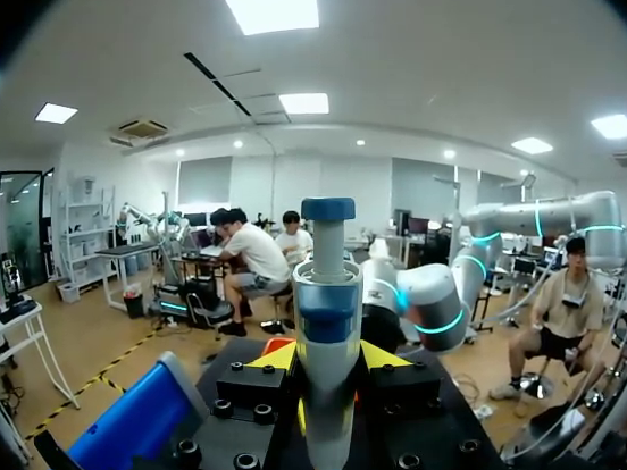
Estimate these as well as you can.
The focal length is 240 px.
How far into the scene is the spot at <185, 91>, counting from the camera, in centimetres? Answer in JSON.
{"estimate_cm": 217.5}
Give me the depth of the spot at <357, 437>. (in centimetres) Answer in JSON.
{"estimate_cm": 35.1}
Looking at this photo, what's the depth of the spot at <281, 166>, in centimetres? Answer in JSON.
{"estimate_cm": 535.6}
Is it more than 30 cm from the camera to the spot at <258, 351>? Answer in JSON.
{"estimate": true}
